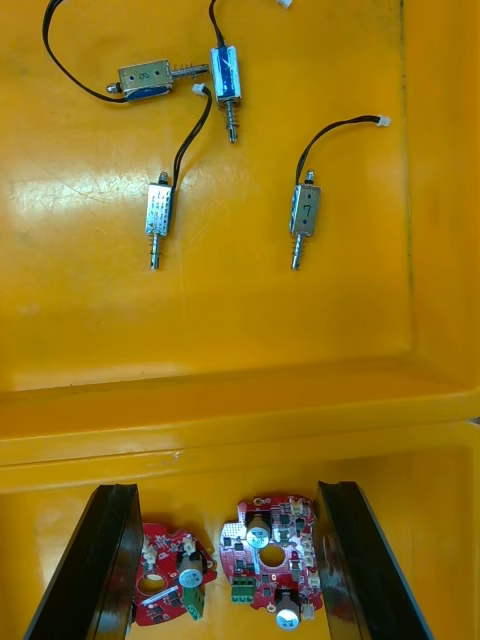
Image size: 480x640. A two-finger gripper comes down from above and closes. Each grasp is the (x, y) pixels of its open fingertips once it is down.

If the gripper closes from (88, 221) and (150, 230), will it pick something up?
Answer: No

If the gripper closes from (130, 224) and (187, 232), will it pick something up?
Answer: Yes

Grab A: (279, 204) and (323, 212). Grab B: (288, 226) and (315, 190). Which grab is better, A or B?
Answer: A

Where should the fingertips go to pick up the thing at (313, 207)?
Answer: [[269, 226], [327, 234]]

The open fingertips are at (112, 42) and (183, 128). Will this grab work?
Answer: Yes

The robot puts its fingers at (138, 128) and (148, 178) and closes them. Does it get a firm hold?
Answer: No

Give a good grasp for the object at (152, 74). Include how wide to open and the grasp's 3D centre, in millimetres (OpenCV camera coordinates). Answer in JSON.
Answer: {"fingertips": [[153, 51], [166, 114]], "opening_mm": 37, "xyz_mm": [-43, -137, 235]}

